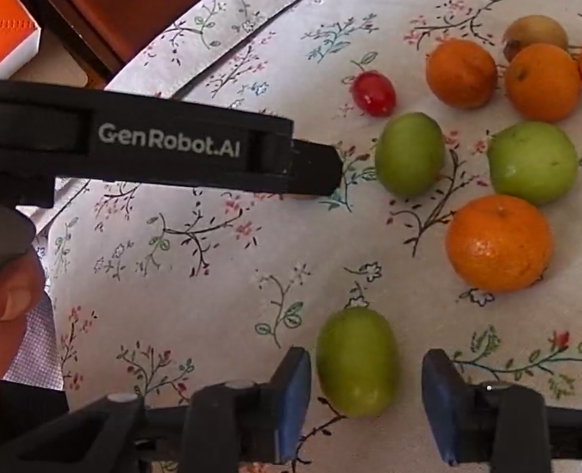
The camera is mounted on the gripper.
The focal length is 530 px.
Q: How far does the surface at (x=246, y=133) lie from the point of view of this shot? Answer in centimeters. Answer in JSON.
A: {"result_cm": 13.7}
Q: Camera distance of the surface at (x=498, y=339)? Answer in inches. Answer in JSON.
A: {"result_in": 6.5}
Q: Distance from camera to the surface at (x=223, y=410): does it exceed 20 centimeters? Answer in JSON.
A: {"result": false}
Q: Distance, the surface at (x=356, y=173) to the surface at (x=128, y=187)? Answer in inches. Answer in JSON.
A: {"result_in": 6.6}
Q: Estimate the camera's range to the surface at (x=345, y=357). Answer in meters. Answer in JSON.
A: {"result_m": 0.141}
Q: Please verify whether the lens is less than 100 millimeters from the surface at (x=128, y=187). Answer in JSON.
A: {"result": false}
